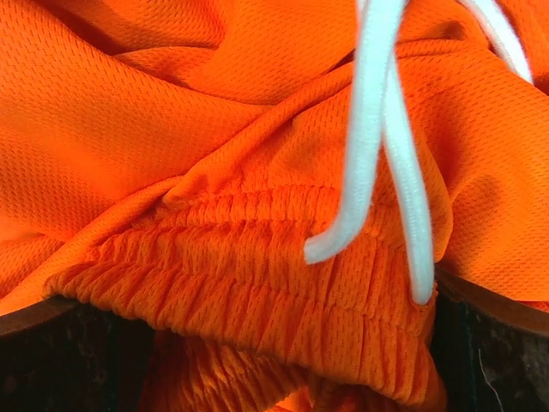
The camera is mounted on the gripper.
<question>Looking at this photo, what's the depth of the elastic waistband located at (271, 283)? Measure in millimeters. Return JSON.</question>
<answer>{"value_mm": 91}</answer>
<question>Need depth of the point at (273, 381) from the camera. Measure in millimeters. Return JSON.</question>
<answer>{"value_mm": 89}</answer>
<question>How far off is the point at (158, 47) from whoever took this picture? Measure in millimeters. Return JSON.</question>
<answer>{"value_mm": 111}</answer>
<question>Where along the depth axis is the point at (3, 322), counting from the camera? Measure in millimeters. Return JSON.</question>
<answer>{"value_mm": 79}</answer>
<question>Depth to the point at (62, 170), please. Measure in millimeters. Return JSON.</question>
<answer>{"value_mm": 115}</answer>
